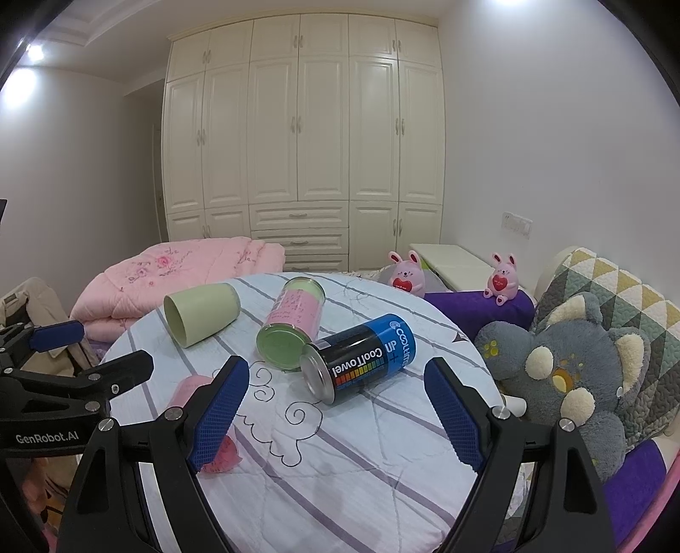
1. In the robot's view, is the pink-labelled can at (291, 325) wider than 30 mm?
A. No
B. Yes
B. Yes
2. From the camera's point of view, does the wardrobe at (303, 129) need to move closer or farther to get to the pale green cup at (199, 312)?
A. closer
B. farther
A. closer
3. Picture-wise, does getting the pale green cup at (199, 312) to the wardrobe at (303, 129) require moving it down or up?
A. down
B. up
B. up
